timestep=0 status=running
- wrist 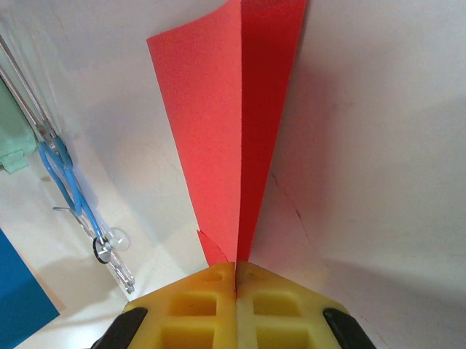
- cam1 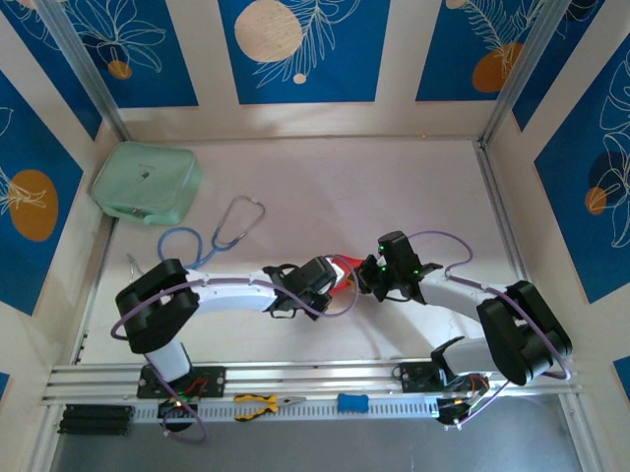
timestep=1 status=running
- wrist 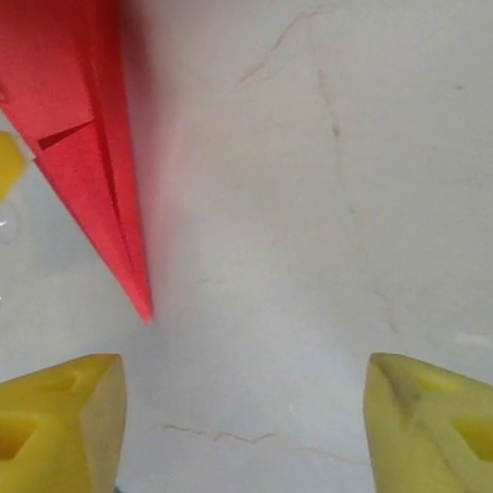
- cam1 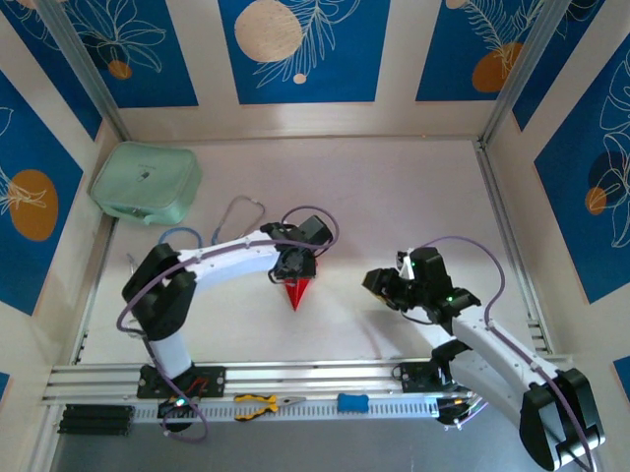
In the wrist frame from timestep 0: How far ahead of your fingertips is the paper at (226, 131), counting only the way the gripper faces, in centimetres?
3.1 cm more.

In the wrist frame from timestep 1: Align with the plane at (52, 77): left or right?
From what I can see, left.

